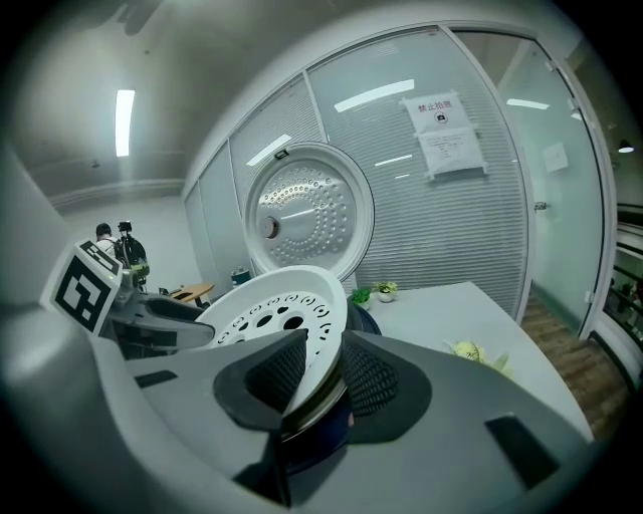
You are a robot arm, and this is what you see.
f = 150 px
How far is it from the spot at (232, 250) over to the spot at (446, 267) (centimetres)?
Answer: Approximately 205.2 cm.
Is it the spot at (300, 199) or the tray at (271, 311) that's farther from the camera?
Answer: The spot at (300, 199).
